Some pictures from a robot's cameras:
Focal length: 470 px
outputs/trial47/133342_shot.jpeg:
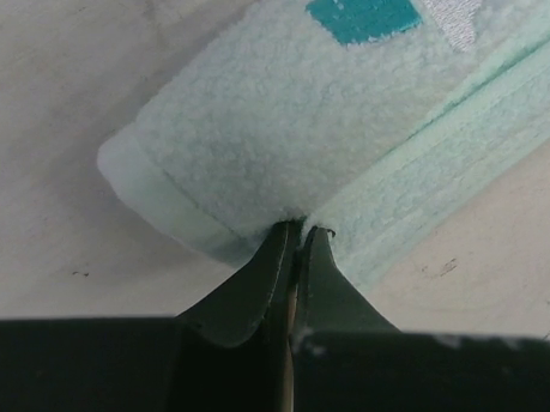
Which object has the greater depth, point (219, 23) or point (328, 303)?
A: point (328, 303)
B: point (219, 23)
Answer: B: point (219, 23)
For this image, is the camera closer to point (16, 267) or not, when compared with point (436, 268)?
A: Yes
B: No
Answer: A: Yes
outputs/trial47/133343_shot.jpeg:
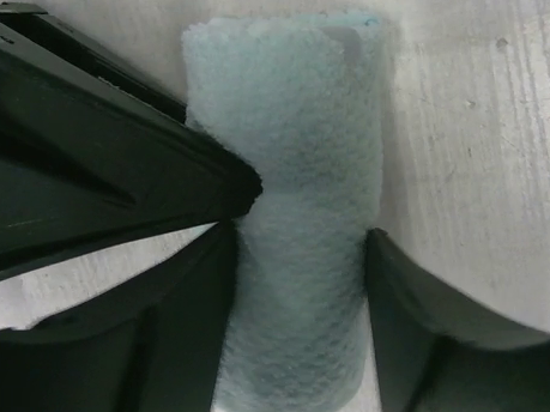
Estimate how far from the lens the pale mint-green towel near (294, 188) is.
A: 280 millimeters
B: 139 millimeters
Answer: B: 139 millimeters
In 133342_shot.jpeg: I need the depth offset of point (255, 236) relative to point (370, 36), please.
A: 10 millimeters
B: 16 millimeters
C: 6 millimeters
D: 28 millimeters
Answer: D: 28 millimeters
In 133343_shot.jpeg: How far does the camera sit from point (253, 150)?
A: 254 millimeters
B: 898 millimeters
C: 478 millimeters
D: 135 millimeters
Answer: D: 135 millimeters
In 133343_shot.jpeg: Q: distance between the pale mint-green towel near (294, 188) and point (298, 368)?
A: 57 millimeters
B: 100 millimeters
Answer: A: 57 millimeters
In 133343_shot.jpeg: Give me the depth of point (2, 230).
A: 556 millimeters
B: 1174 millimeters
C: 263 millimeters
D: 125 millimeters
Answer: D: 125 millimeters
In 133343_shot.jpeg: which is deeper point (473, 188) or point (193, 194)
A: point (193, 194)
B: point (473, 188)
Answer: B: point (473, 188)
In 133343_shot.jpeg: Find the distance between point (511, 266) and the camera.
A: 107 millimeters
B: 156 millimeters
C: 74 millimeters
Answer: B: 156 millimeters
